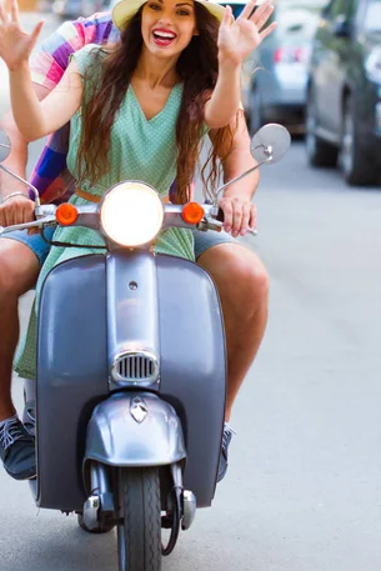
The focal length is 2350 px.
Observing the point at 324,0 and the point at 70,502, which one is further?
the point at 324,0

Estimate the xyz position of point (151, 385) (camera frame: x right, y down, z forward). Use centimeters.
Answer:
(-9, 24, 576)

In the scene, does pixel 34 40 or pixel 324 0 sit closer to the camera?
pixel 34 40

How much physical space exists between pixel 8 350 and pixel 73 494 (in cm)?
66

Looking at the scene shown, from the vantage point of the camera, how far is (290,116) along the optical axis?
2529 cm

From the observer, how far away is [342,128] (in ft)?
65.2

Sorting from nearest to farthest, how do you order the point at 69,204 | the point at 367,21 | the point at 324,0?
the point at 69,204, the point at 367,21, the point at 324,0

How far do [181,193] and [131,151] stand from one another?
0.90ft

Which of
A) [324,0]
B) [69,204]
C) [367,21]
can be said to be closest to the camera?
[69,204]

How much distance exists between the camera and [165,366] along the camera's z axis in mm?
5796

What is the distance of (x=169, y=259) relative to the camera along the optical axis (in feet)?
19.8

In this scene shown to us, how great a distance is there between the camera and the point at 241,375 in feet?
21.3

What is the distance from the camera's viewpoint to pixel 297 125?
2603cm

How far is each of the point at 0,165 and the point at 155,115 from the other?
0.59 meters

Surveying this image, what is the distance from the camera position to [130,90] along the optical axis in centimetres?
628

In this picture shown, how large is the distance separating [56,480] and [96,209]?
69cm

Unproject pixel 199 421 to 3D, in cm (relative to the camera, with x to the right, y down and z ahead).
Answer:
(2, 34, 586)

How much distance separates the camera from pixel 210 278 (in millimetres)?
6049

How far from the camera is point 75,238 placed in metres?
6.18

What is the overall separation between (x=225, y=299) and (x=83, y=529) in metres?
0.90

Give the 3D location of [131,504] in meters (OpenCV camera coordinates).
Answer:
(-0.14, 0.51, 5.51)

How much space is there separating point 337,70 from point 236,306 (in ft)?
46.4

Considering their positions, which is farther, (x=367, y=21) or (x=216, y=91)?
(x=367, y=21)
